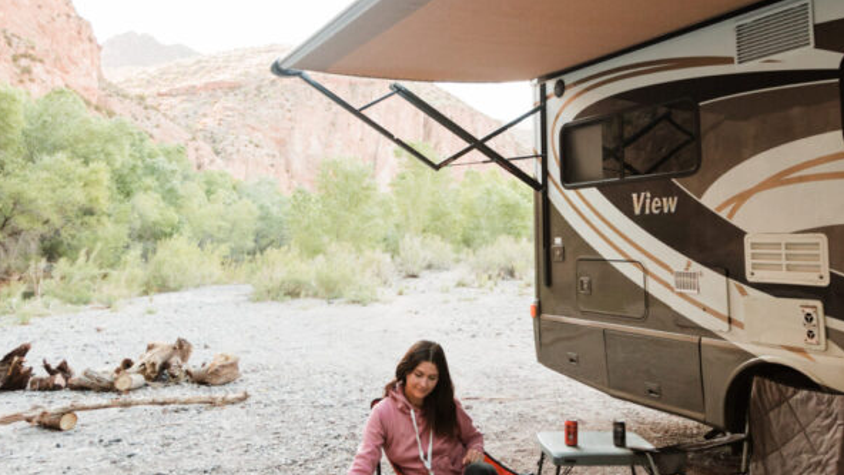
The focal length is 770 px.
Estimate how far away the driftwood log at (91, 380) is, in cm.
607.4
